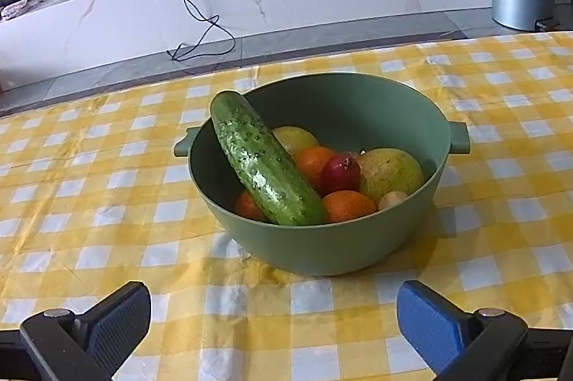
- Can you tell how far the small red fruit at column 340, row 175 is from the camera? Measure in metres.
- About 0.340 metres
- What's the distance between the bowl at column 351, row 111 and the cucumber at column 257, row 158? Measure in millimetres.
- About 148 millimetres
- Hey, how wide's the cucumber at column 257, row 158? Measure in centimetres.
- About 3.6 centimetres
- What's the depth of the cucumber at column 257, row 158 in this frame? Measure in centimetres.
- About 32.0 centimetres
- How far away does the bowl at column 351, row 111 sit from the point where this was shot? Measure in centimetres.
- About 43.4 centimetres
